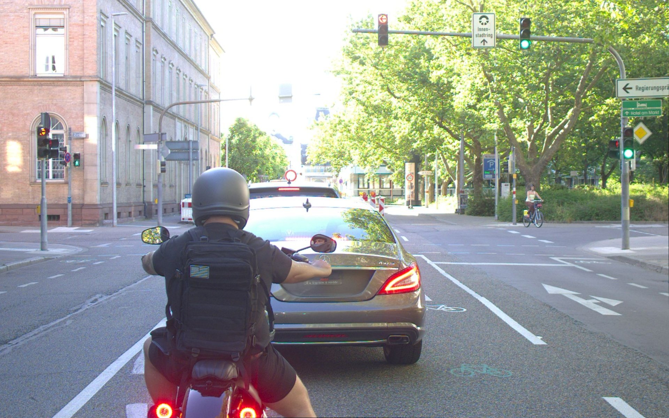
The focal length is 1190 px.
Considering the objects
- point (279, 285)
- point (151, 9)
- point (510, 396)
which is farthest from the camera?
point (151, 9)

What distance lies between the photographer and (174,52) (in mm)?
65668

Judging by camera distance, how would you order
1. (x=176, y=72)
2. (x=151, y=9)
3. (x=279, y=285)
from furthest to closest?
(x=176, y=72) → (x=151, y=9) → (x=279, y=285)

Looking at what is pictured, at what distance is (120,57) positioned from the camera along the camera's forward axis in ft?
168

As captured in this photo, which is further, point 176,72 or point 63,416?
point 176,72

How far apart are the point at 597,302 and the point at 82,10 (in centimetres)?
3575

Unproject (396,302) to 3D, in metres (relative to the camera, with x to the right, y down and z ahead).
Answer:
(0.50, 0.75, 9.22)

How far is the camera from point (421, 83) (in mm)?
70859

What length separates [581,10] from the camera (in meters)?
49.2

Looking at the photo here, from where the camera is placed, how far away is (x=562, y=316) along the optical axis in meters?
14.6

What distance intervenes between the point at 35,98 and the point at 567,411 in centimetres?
4260

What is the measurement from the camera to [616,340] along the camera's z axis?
40.6ft

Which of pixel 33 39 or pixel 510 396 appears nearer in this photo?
pixel 510 396

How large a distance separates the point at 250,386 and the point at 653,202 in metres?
49.3

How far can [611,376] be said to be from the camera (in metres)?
9.90

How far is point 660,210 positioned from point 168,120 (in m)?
26.3

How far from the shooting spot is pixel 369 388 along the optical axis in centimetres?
921

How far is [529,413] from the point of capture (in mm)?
8145

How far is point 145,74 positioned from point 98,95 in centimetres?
973

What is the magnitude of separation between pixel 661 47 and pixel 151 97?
2431 centimetres

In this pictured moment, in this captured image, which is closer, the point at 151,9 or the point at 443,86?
the point at 151,9

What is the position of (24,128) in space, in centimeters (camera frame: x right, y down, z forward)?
(-1245, -308, 4832)

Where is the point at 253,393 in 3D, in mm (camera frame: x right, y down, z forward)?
(-320, 769, 4886)
